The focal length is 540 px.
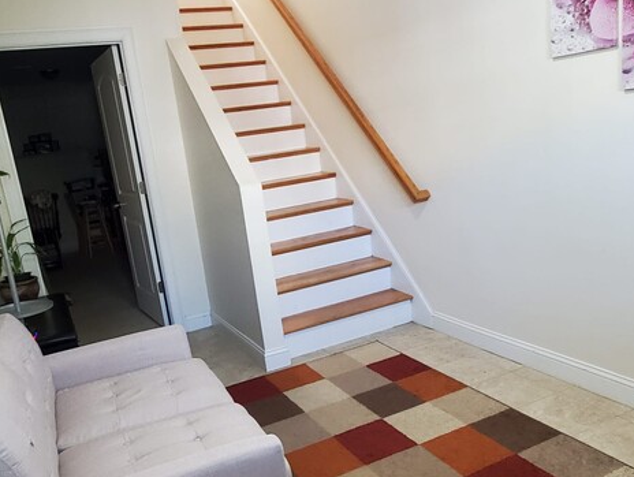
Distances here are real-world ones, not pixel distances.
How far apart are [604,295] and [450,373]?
830mm

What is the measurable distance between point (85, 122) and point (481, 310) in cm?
631

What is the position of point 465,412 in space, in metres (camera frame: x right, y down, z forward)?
(0.66, 0.78, 2.43)

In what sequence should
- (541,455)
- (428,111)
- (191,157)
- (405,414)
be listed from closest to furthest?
(541,455) < (405,414) < (428,111) < (191,157)

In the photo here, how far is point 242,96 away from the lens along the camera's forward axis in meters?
4.39

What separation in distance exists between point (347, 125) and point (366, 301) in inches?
48.7

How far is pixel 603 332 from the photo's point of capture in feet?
7.89

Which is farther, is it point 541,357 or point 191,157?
point 191,157

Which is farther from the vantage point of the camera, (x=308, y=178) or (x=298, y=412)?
(x=308, y=178)

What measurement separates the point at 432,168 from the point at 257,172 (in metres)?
1.35

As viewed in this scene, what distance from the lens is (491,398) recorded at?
2.52 metres

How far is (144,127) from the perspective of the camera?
364 centimetres

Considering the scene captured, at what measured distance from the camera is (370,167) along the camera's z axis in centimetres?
365

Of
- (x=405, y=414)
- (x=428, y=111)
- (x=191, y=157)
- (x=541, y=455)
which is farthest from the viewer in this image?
(x=191, y=157)

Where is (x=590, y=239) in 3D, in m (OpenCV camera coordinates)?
(1.17, 0.01, 2.38)

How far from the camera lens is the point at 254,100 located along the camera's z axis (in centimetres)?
443

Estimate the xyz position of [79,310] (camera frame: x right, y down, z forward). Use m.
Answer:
(-2.08, 0.63, 4.59)

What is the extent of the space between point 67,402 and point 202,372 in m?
0.51

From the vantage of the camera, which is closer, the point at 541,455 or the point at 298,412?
the point at 541,455

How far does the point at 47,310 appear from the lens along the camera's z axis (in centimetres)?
286

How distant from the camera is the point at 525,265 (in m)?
2.71

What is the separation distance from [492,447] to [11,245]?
2.93 m

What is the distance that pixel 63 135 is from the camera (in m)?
7.30
